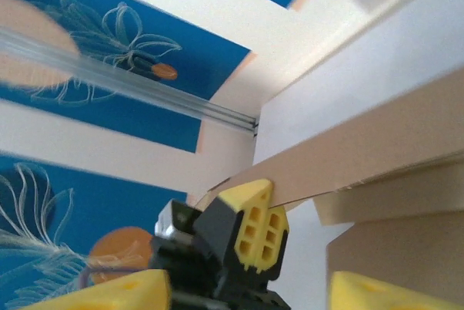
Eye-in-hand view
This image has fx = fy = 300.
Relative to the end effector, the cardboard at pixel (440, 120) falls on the right.
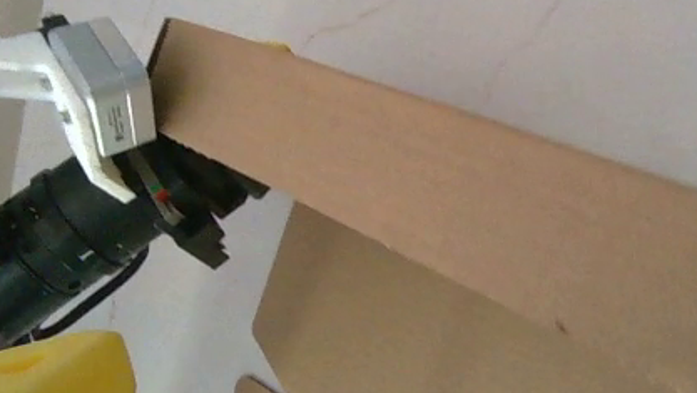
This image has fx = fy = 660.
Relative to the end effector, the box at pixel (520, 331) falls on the right.
